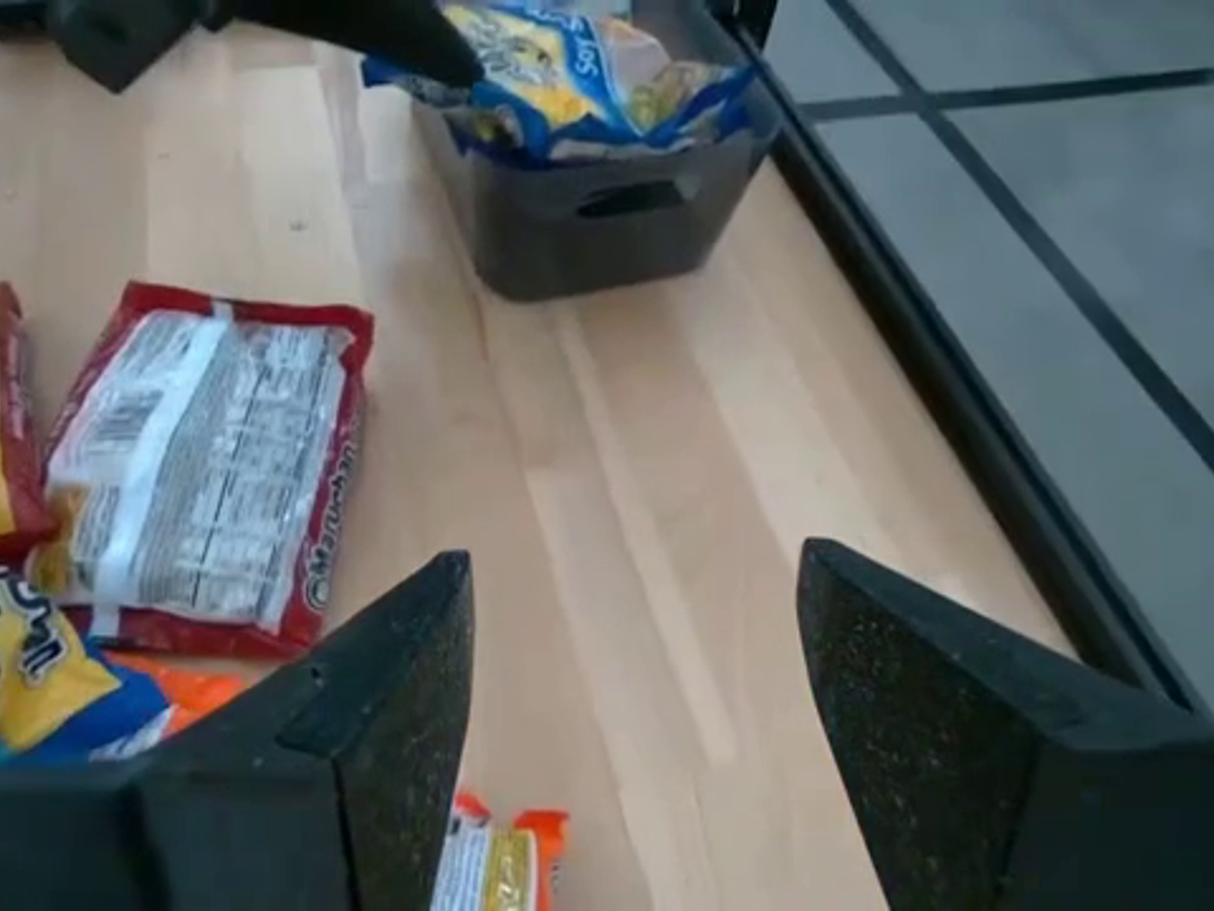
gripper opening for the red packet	10.5 cm.
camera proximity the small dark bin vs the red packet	The red packet.
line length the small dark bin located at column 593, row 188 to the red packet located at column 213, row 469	18.4 cm.
